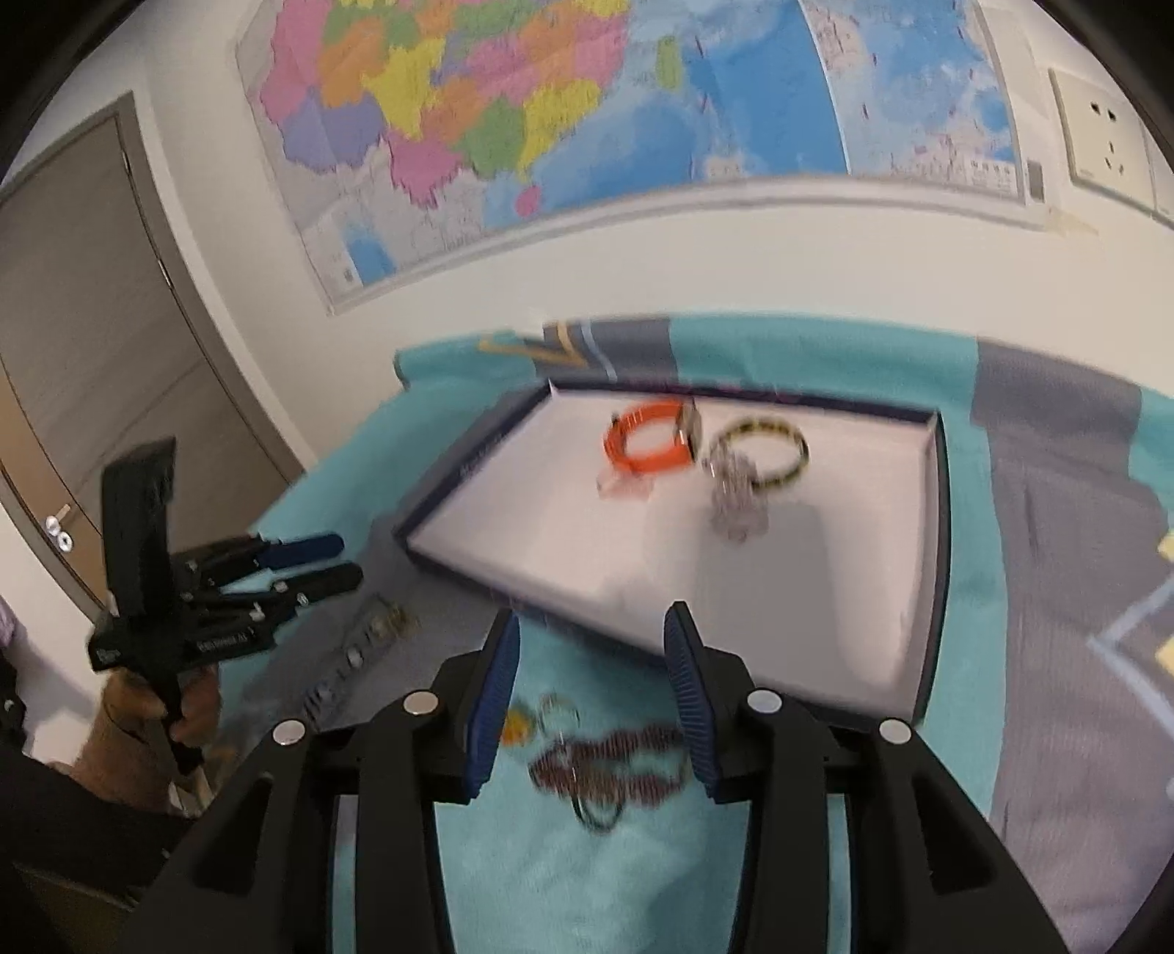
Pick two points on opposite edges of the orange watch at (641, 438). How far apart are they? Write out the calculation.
True span ≈ 6.3 cm
Opposite edges: (604, 446), (700, 428)
Span in pixels = √((700 - 604)² + (446 - 428)²) = 98 px
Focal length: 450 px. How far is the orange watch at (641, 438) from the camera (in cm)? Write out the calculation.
Distance from the camera = focal length · true span / span in pixels = 450 · 6.3 / 98 = 28.9 cm
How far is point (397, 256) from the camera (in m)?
0.480
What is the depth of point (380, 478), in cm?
40.5
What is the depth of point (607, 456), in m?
0.285
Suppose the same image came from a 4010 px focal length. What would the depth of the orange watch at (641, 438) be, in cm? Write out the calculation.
Distance from the camera = focal length · true span / span in pixels = 4010 · 6.3 / 98 = 257.8 cm
